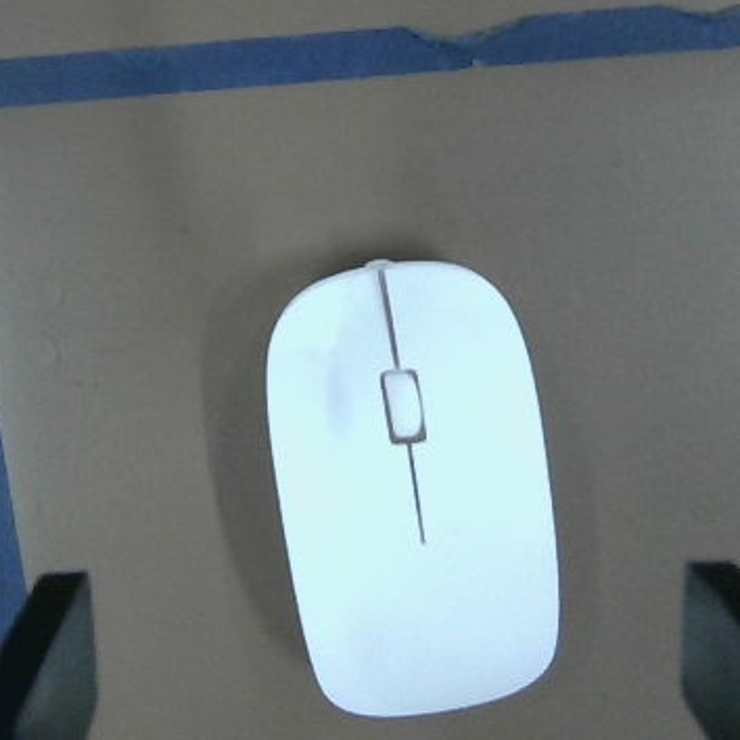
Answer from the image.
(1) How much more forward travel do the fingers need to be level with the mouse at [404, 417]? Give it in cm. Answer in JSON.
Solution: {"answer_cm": 4.1}
